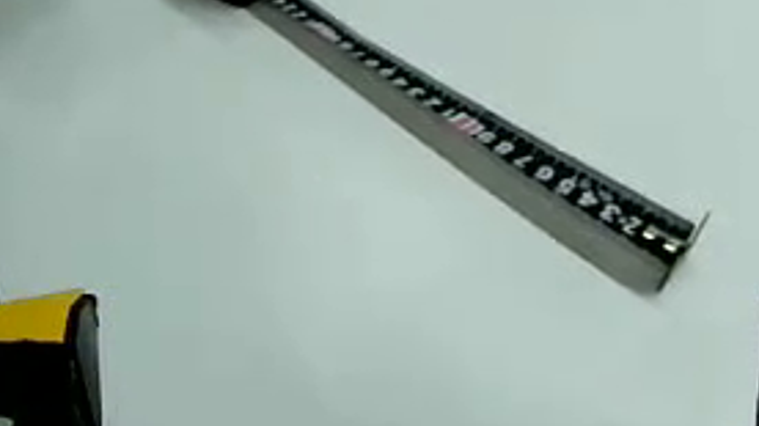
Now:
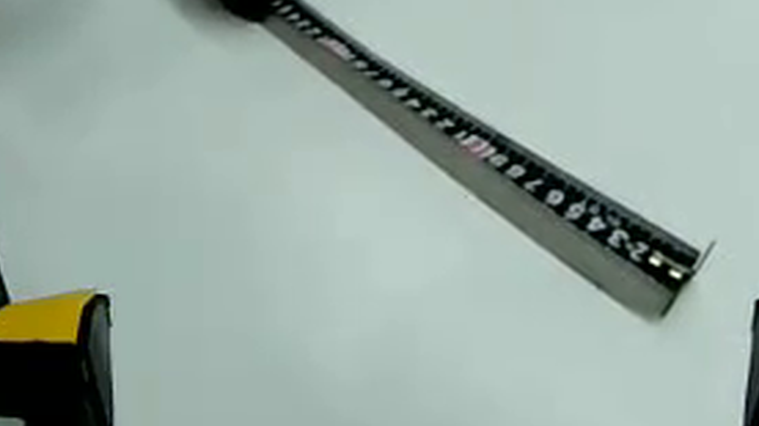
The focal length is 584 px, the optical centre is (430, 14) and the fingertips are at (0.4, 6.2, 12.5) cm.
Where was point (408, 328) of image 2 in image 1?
[399, 309]
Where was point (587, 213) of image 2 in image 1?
[577, 187]
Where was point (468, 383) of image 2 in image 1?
[462, 363]
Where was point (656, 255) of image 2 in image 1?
[649, 229]
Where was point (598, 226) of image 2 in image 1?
[589, 201]
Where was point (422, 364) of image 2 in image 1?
[414, 345]
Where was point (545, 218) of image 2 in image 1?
[537, 194]
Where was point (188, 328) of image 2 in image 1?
[176, 318]
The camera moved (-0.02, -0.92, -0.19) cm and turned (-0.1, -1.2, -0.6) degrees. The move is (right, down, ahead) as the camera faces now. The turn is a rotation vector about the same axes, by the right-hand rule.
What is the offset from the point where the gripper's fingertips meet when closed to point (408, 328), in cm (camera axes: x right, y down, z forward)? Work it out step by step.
Same point in image 1: (399, 309)
Lens distortion: too large to triangulate
Estimated depth ≈ 17.8 cm
Right of the camera ≈ -0.8 cm
Down from the camera ≈ 10.7 cm
From the fingertips = (right, down, depth) − fingertips = (-0.8, 10.7, 17.8) − (0.4, 6.2, 12.5) = (-1.2, 4.5, 5.3) cm
Between the fingers? no
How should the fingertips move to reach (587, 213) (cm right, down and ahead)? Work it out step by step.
Same point in image 1: (577, 187)
Lens distortion: too large to triangulate
Estimated depth ≈ 20.4 cm
Right of the camera ≈ 5.8 cm
Down from the camera ≈ 7.4 cm
From the fingertips = (right, down, depth) − fingertips = (5.8, 7.4, 20.4) − (0.4, 6.2, 12.5) = (5.4, 1.2, 7.9) cm
Between the fingers? no
